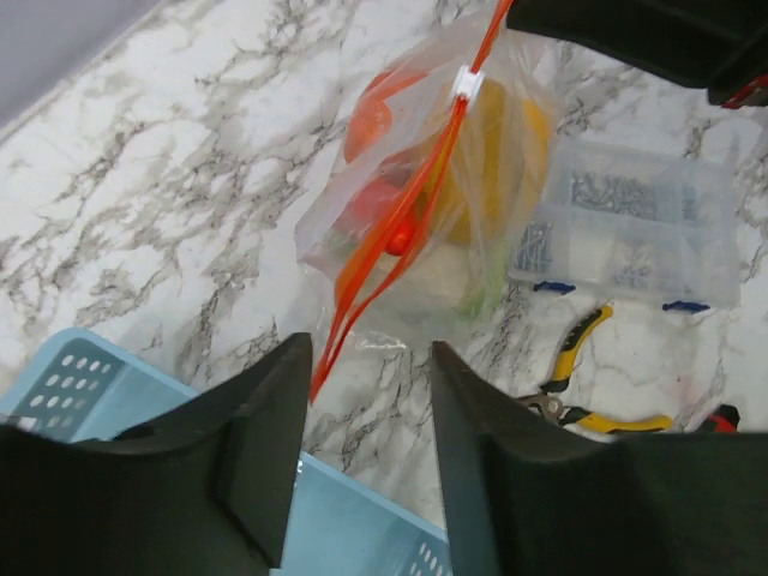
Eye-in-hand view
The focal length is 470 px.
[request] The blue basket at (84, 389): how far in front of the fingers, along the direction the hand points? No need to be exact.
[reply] Approx. 0.08 metres
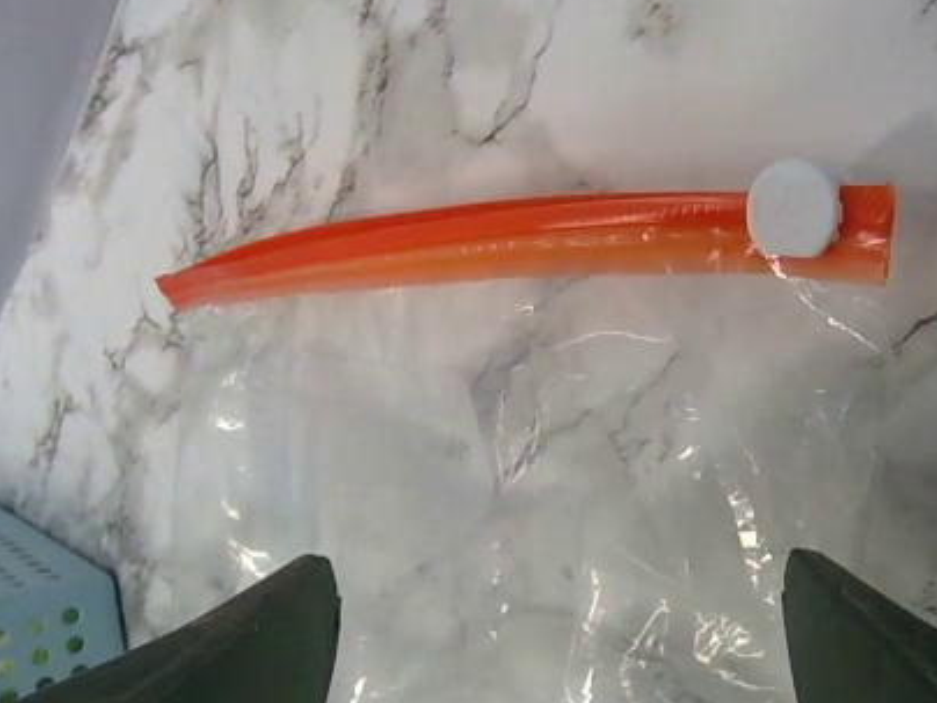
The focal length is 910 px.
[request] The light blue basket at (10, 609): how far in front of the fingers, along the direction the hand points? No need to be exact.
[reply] Approx. 0.13 metres
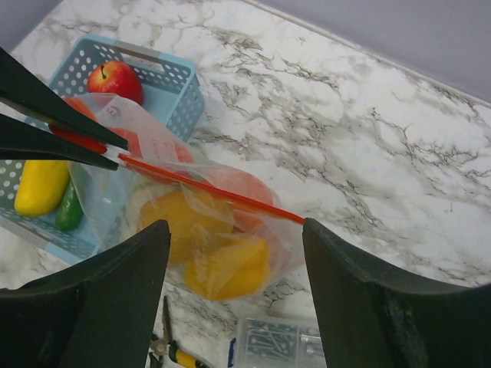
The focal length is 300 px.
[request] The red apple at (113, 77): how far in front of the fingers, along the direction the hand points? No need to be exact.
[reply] Approx. 0.33 metres
